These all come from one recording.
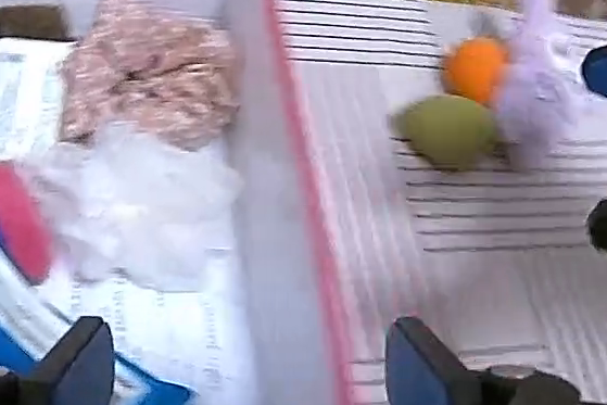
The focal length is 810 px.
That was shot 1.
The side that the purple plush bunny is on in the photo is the right.
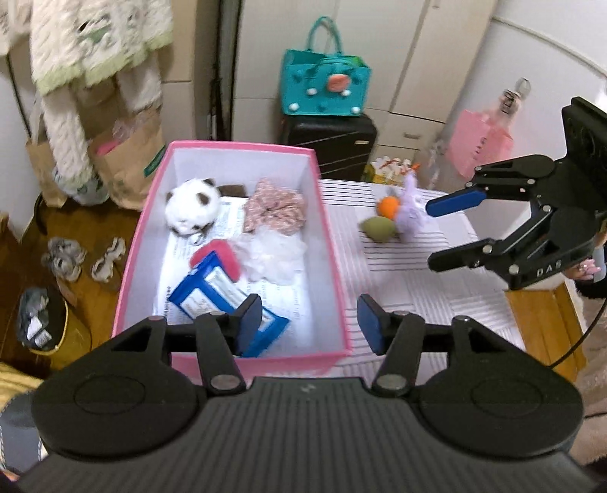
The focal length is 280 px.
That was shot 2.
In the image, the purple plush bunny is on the right.
